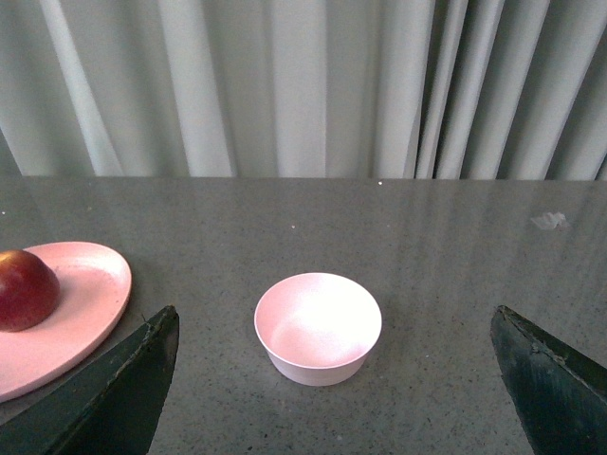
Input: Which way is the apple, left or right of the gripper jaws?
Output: left
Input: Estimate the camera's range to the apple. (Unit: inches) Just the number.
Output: 14.9
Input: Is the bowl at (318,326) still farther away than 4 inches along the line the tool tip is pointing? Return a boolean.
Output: True
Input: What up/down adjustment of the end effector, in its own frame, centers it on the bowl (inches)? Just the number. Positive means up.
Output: -8.8
